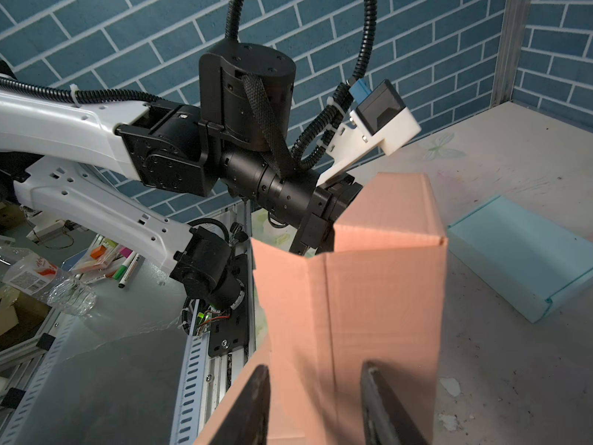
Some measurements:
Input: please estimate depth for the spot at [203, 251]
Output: 394 mm.
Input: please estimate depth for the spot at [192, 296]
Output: 416 mm.
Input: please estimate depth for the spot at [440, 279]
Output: 73 mm.
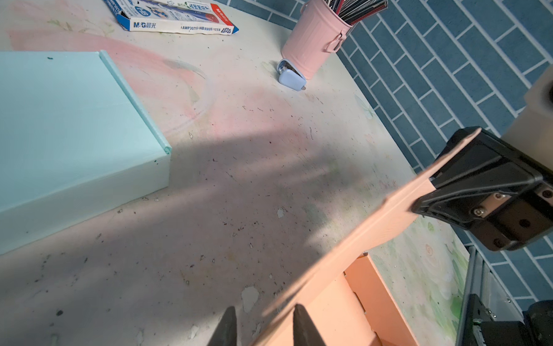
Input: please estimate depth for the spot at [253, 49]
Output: 427 mm.
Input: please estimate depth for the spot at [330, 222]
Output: 310 mm.
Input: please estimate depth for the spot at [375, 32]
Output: 721 mm.
